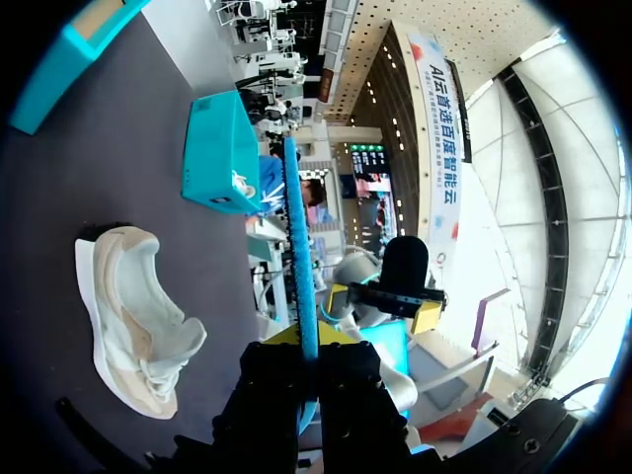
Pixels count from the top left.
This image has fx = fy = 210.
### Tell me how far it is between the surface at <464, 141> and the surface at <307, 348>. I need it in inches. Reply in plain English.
Between the surface at <464, 141> and the surface at <307, 348>, the distance is 293.8 in.

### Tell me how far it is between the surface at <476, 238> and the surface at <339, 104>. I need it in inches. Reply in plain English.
Between the surface at <476, 238> and the surface at <339, 104>, the distance is 269.5 in.

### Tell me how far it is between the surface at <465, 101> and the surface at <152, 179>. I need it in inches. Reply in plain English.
Between the surface at <465, 101> and the surface at <152, 179>, the distance is 302.5 in.

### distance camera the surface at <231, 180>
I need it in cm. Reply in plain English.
Along the camera's viewing axis, the surface at <231, 180> is 43.8 cm out.

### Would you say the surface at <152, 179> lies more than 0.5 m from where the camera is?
Nope

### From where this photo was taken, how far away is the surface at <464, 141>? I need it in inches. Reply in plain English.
The camera is separated from the surface at <464, 141> by 188.7 in.

